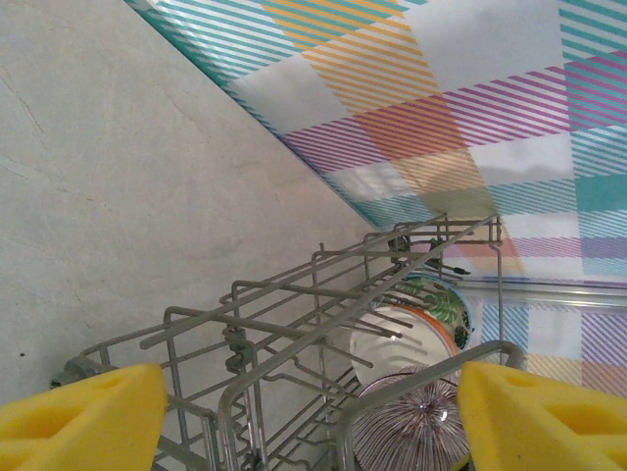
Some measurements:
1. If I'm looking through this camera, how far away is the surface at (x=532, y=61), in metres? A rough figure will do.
0.28
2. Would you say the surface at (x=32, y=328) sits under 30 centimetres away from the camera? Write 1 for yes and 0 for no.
1
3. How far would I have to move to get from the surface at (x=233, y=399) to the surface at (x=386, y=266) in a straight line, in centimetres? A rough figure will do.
46
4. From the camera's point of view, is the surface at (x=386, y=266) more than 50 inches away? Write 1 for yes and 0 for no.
0
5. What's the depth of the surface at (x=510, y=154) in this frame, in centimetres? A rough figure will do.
39
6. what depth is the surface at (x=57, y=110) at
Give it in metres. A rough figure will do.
0.24
